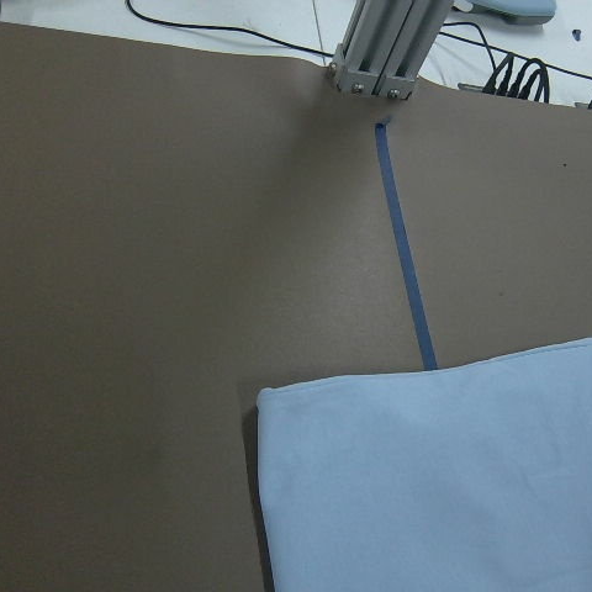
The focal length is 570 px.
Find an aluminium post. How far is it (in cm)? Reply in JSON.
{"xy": [382, 48], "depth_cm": 44.7}
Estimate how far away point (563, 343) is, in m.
0.43
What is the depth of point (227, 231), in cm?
38.4
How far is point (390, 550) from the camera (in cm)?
32.3
